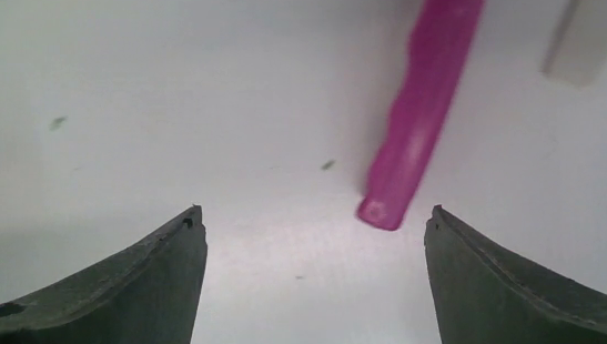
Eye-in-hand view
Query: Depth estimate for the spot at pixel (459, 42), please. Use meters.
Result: 0.179
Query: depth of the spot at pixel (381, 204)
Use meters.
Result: 0.219
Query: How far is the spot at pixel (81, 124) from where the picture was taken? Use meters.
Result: 0.246
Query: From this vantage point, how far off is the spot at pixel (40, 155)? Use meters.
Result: 0.255
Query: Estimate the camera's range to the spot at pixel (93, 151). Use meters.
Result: 0.250
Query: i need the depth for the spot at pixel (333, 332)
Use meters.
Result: 0.264
